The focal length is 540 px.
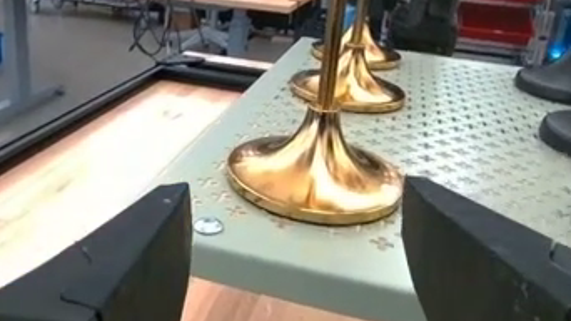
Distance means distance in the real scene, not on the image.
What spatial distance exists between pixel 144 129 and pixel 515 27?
416.5 cm

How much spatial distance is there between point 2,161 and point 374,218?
431 millimetres

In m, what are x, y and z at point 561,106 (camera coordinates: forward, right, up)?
(0.349, 0.174, 0.035)

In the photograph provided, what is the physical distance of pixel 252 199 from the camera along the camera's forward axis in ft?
0.625

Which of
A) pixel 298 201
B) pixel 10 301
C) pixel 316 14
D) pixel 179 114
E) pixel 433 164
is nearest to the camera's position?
pixel 10 301

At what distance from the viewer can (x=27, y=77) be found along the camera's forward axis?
2.733m

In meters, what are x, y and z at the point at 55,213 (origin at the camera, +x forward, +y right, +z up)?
(0.446, -0.192, -0.044)

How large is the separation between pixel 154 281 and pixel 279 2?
202.0 centimetres

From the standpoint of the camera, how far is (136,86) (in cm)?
73.5

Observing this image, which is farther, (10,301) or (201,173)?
(201,173)

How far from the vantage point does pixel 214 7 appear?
197.5 centimetres

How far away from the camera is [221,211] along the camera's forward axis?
0.603ft

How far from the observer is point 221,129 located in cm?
25.3

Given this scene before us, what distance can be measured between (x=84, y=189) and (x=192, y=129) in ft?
0.595

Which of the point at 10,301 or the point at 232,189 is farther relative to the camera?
the point at 232,189

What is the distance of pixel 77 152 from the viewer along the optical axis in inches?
21.63

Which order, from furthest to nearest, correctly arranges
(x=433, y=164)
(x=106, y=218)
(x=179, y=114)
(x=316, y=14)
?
(x=316, y=14) → (x=179, y=114) → (x=106, y=218) → (x=433, y=164)

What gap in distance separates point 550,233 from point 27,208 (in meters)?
0.400

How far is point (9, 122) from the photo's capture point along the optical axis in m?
2.618

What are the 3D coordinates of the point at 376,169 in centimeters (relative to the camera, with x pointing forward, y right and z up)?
(20.9, 3.4, -0.3)

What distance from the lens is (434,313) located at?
9.6cm

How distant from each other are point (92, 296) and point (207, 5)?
2.018 meters

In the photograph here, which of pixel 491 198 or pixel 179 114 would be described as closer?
pixel 491 198
